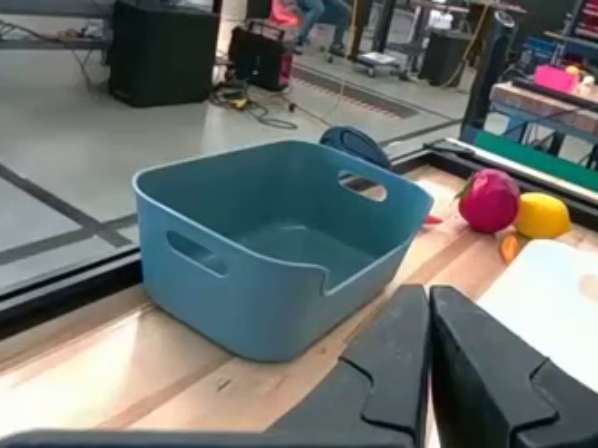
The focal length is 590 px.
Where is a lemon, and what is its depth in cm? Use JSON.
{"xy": [542, 216], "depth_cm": 64.5}
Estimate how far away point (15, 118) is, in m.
2.953
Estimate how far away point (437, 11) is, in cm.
474.0
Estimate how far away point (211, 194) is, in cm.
42.1
